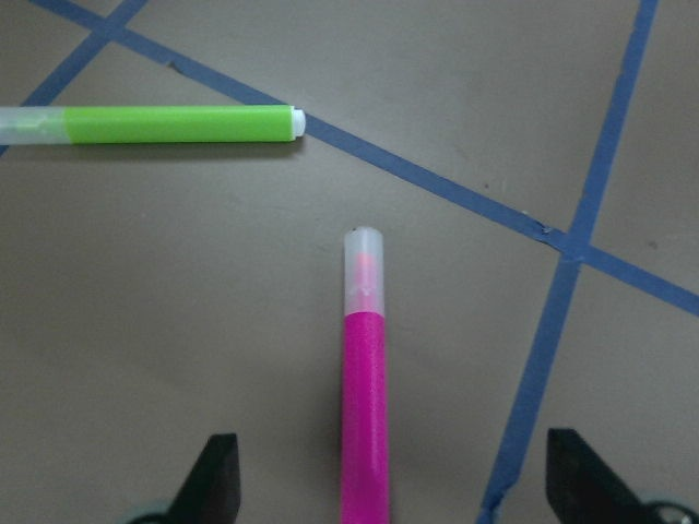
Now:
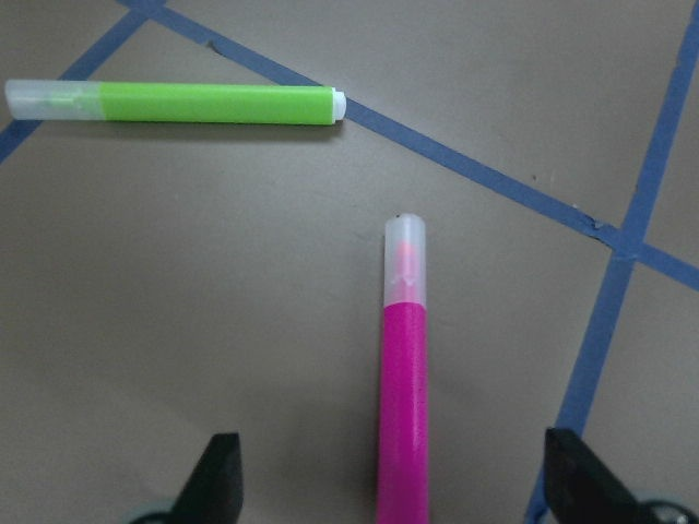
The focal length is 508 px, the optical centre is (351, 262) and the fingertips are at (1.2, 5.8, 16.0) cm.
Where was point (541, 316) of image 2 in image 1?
[494, 318]
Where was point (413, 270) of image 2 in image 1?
[371, 280]
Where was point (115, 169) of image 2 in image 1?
[82, 191]
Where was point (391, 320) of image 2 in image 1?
[351, 329]
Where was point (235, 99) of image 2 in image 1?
[197, 121]
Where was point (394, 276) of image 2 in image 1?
[353, 287]
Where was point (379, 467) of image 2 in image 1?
[342, 463]
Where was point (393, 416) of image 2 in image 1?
[354, 422]
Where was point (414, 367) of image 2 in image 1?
[373, 373]
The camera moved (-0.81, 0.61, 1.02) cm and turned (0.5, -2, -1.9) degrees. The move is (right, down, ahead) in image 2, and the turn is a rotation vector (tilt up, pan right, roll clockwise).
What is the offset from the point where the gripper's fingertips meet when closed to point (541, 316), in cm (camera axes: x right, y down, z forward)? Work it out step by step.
In image 1: (494, 318)
Lens distortion: small
Without the rotation = (494, 318) rotated by (-0.5, 2, 1.9) degrees = (511, 328)
Parallax in x = 511 − 541 = -30 px
Pixels from centre = 511 − 351 = 160 px
Depth = (focal length × move right − pixels from centre × move ahead) ÷ parallax = (508 × (-0.81) − 160 × 1.02) ÷ (-30) = (-411.48 − 163.2) ÷ (-30) = -574.68 ÷ (-30) = 19.2 cm
Right of the camera = (x − centre x) × depth ÷ focal length = (541 − 351) × 19.2 ÷ 508 = 7.2 cm
Down from the camera = (y − centre y) × depth ÷ focal length = (316 − 262) × 19.2 ÷ 508 = 2.0 cm
Offset = (right, down, depth) − fingertips = (7.2, 2.0, 19.2) − (1.2, 5.8, 16.0) = (6.0, -3.8, 3.2) cm
Between the fingers? no
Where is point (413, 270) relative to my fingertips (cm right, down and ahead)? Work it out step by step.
In image 1: (371, 280)
Lens distortion: small
Without the rotation = (371, 280) rotated by (-0.5, 2, 1.9) degrees = (388, 285)
Parallax in x = 388 − 413 = -25 px
Pixels from centre = 388 − 351 = 37 px
Depth = (focal length × move right − pixels from centre × move ahead) ÷ parallax = (508 × (-0.81) − 37 × 1.02) ÷ (-25) = (-411.48 − 37.74) ÷ (-25) = -449.22 ÷ (-25) = 18.0 cm
Right of the camera = (x − centre x) × depth ÷ focal length = (413 − 351) × 18.0 ÷ 508 = 2.2 cm
Down from the camera = (y − centre y) × depth ÷ focal length = (270 − 262) × 18.0 ÷ 508 = 0.3 cm
Offset = (right, down, depth) − fingertips = (2.2, 0.3, 18.0) − (1.2, 5.8, 16.0) = (1.0, -5.5, 2.0) cm
Between the fingers? no
